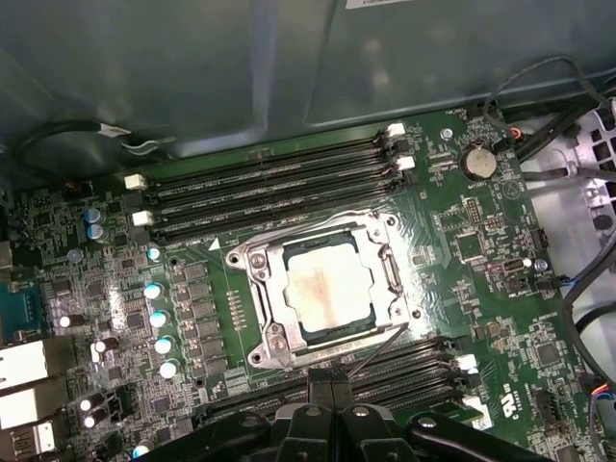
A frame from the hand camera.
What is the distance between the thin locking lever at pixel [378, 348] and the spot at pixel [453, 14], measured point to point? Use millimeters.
The actual distance between the thin locking lever at pixel [378, 348] and the spot at pixel [453, 14] is close to 166 mm.
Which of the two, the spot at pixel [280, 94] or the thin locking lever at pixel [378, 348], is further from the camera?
Between the thin locking lever at pixel [378, 348] and the spot at pixel [280, 94], the one that lies farther from the camera is the thin locking lever at pixel [378, 348].
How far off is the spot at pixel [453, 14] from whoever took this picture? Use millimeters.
From the lens, the spot at pixel [453, 14] is about 151 mm away.
